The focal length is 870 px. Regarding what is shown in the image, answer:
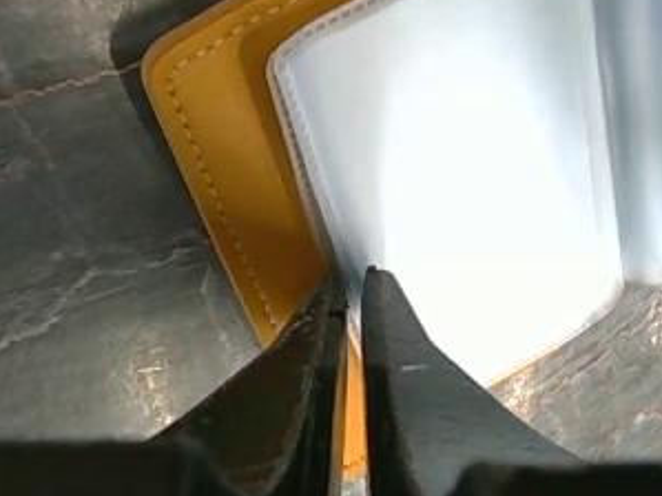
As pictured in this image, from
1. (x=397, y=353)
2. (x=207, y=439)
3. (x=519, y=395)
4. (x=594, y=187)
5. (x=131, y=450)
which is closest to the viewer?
(x=131, y=450)

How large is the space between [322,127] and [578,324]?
0.287 ft

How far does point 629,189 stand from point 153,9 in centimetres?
10.6

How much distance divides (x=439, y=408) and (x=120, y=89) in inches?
2.46

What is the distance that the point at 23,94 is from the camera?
0.112 metres

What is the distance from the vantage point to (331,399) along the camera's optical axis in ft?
0.315

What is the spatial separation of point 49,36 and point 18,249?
30mm

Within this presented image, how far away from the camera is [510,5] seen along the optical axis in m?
0.140

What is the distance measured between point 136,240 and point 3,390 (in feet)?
0.096

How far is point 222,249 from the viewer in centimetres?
13.5

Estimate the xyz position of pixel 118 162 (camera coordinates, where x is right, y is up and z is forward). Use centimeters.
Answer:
(-3.0, 1.2, 12.3)

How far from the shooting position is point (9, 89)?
0.363 feet

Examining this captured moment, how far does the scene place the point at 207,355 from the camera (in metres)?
0.149

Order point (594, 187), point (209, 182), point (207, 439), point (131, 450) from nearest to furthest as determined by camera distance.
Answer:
1. point (131, 450)
2. point (207, 439)
3. point (209, 182)
4. point (594, 187)

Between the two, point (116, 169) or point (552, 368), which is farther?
point (552, 368)

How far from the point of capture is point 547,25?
0.481ft

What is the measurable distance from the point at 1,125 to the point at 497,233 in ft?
0.295

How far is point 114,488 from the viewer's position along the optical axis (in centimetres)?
3.4

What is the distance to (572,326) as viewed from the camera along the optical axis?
189 mm

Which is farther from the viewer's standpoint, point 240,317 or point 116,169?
point 240,317

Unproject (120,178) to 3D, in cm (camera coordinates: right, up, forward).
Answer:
(-3.0, 1.0, 12.5)

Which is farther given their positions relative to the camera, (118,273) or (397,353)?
(118,273)

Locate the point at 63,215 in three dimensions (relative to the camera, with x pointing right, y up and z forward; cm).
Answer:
(-3.7, 0.5, 12.3)
